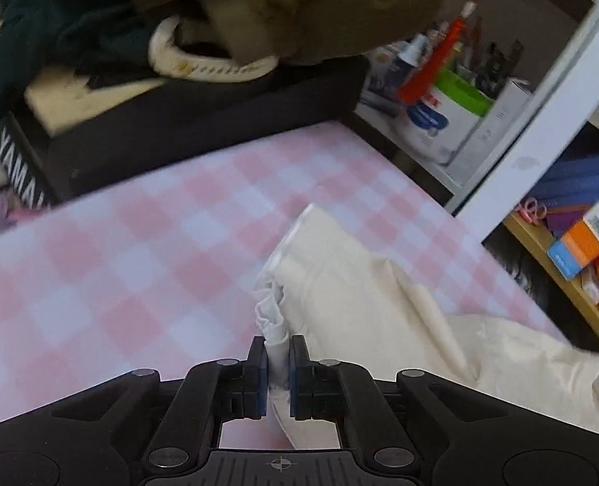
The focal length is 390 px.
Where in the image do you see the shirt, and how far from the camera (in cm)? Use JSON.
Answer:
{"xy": [365, 288], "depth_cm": 24.6}

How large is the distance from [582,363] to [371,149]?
317 mm

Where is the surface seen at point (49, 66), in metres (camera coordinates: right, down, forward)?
(-0.202, -0.147, 0.243)

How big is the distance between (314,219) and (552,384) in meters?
0.255

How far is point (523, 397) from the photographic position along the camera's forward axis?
0.248m

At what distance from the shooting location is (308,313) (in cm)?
21.3

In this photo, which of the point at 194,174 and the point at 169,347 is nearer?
the point at 169,347

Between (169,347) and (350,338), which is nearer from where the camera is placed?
(169,347)

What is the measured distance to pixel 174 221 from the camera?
220 millimetres

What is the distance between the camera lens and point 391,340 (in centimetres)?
22.5

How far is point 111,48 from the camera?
24.9 centimetres

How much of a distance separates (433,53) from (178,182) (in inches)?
11.55

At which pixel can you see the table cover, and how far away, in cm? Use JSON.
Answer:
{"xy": [76, 288], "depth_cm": 16.5}

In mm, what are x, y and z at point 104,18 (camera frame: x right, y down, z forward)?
(-151, -179, 240)

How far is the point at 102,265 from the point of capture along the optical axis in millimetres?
181

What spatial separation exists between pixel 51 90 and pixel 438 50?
36.0cm

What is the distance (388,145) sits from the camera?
436mm

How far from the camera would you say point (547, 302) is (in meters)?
0.387
